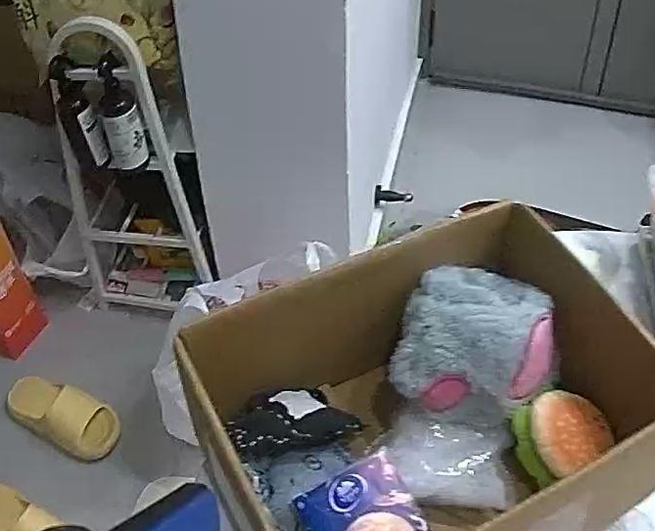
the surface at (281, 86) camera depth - 102.8 cm
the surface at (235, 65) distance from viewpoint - 101.5 cm
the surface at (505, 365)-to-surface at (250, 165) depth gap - 79.5 cm
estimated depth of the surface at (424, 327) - 35.8 cm
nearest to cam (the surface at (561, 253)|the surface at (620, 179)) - the surface at (561, 253)
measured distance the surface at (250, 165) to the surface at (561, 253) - 82.2 cm
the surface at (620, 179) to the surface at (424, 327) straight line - 149.4 cm
